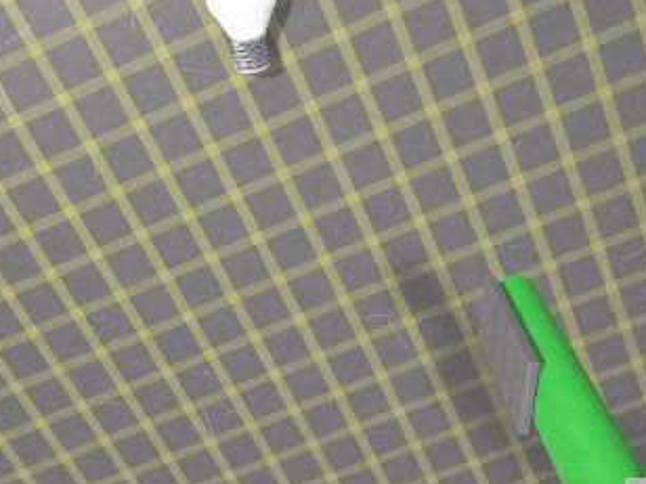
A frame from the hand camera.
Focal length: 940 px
is point (143, 198) behind the bulb at (242, 5) depth-wise
A: No
B: Yes
B: Yes
Looking at this photo, would you say point (45, 24) is nearer to the camera than point (546, 260)?
A: Yes
B: No
A: Yes
Is point (118, 26) more distant from the camera than 26 centimetres?
A: No
B: Yes
B: Yes
How far is the bulb at (242, 5) located from point (143, 198)?
A: 12.6 centimetres
B: 24.1 centimetres
C: 6.6 centimetres
A: 12.6 centimetres
